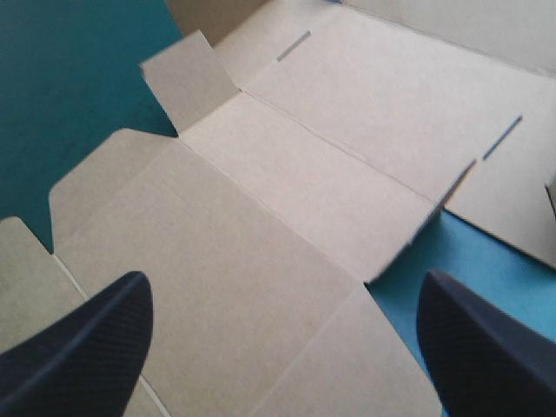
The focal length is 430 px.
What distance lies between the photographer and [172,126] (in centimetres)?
51.2

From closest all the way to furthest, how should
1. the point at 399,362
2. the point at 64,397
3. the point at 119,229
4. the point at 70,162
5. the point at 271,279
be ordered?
1. the point at 64,397
2. the point at 399,362
3. the point at 271,279
4. the point at 119,229
5. the point at 70,162

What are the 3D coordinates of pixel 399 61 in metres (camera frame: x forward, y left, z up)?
(0.477, -0.135, 0.140)

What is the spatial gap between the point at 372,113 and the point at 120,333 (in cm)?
38.7

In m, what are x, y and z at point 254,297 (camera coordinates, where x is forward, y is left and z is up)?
(0.367, 0.020, -0.093)

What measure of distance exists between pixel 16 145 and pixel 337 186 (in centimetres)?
37.3

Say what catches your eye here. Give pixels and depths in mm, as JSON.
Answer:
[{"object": "box", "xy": [304, 200], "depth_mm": 408}]

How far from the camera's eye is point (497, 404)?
0.082 metres

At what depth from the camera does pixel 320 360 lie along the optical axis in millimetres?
327

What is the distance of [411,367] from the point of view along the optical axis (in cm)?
30.9

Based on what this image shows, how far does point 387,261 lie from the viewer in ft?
1.163

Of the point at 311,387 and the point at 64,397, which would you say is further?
the point at 311,387

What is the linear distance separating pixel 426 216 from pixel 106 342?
31.4 cm

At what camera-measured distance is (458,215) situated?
361 mm

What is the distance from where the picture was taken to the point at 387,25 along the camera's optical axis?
20.23 inches

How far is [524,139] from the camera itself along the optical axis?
384mm

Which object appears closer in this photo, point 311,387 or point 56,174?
point 311,387

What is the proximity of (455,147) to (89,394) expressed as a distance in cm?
37.9
